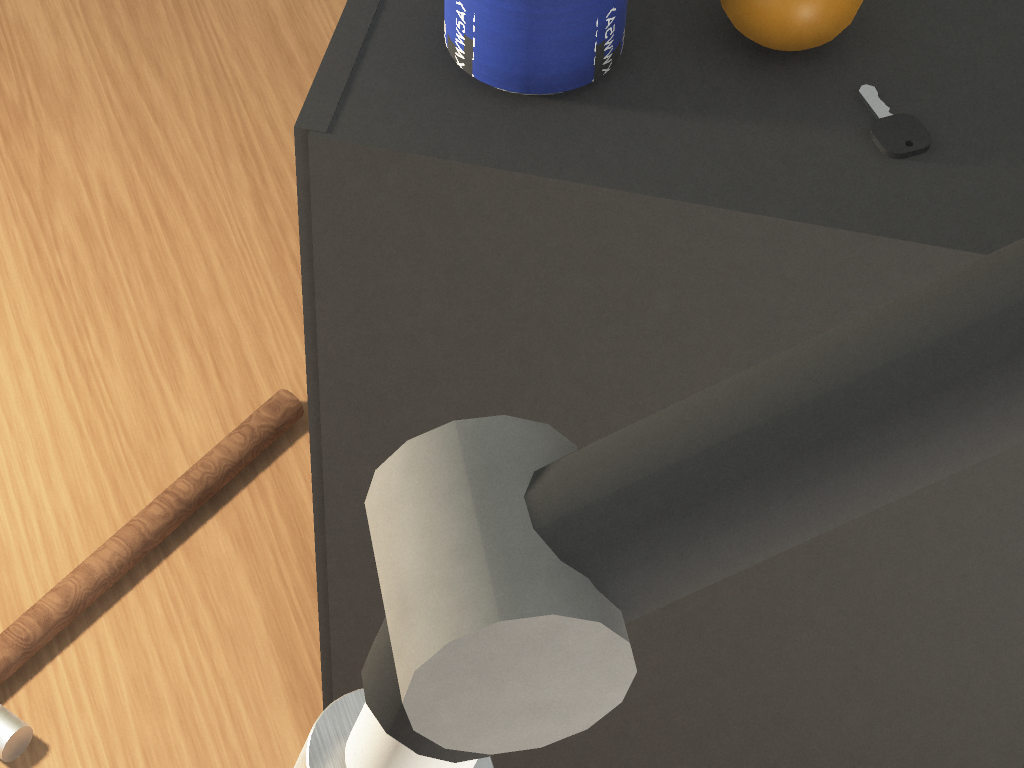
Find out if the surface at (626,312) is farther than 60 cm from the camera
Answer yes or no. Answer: Yes
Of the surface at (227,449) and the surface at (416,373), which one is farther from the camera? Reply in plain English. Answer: I'd go with the surface at (227,449).
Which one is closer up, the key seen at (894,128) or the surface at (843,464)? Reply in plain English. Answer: The surface at (843,464) is in front.
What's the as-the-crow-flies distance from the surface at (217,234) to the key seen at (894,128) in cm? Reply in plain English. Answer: It's about 81.0 cm.
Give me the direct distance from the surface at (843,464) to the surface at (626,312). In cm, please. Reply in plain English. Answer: Somewhere around 33.3 cm.
